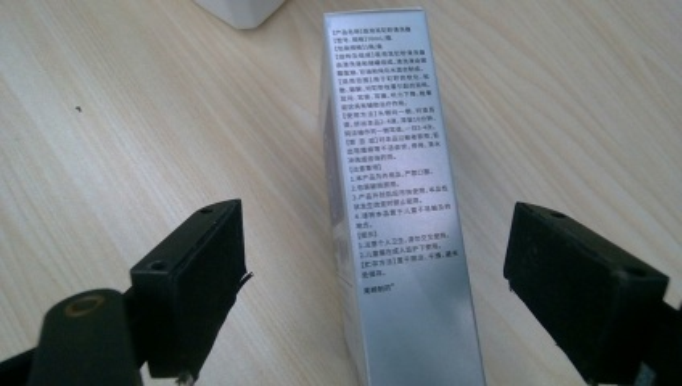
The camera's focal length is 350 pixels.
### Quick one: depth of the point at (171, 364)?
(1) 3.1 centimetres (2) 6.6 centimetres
(2) 6.6 centimetres

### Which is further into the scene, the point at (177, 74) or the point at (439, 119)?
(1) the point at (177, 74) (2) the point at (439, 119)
(1) the point at (177, 74)

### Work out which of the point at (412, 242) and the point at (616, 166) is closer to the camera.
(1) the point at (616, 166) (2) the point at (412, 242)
(2) the point at (412, 242)

